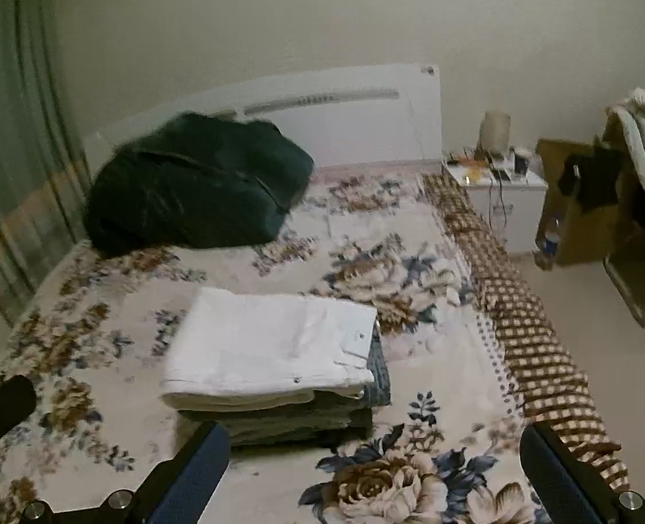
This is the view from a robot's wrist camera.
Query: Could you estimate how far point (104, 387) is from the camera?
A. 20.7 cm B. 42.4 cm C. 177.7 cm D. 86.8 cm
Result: D.
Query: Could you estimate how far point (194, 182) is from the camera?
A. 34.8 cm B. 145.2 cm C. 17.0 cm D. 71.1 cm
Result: B.
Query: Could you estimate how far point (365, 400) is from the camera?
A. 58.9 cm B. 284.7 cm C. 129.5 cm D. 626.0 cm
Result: A.
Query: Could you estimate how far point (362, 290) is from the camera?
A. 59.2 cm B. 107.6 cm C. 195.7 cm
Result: B.
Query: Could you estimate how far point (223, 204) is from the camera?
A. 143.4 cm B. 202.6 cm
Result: A.
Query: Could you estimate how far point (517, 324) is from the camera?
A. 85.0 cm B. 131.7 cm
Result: A.
